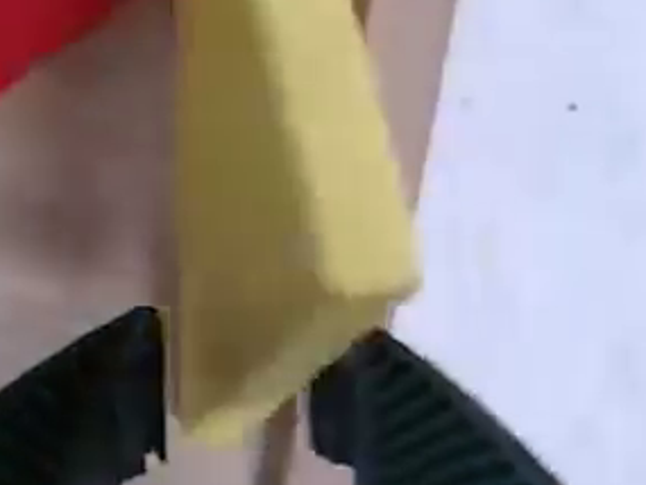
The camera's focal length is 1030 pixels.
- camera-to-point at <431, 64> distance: 135mm
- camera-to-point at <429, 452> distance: 104mm
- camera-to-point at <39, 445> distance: 104mm
